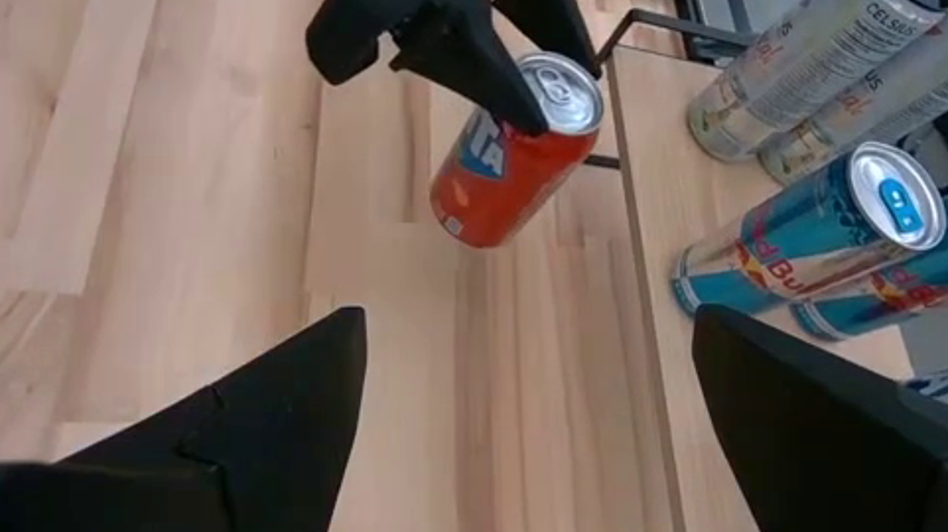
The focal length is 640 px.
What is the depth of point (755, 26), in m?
2.188
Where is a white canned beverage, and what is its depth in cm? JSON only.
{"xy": [880, 0], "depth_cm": 31.8}
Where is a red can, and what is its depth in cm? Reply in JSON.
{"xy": [507, 166], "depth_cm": 33.7}
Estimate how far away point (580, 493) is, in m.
0.460
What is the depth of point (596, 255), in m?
0.553
